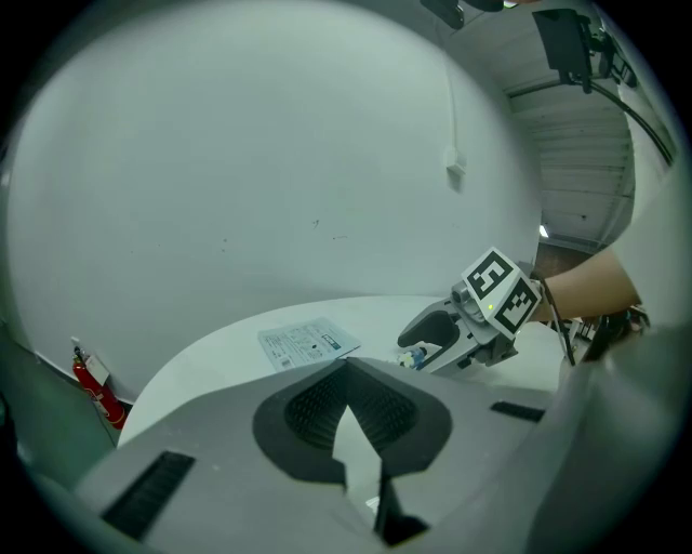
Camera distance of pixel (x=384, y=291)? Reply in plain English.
Approximately 22.6 inches.

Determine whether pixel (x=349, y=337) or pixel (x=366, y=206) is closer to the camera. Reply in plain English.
It looks like pixel (x=349, y=337) is nearer.

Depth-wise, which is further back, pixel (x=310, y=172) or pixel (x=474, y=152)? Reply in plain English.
Pixel (x=474, y=152) is further away.

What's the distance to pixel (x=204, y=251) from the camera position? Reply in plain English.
Pixel (x=204, y=251) sits about 14.0 inches away.

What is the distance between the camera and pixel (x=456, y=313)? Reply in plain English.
About 8.2 inches.

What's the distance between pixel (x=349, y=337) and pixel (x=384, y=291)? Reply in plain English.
roughly 12.1 inches

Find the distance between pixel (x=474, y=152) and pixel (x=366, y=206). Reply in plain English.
It comes to 28.2 inches.

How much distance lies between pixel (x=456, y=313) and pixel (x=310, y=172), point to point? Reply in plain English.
Around 18.4 inches.

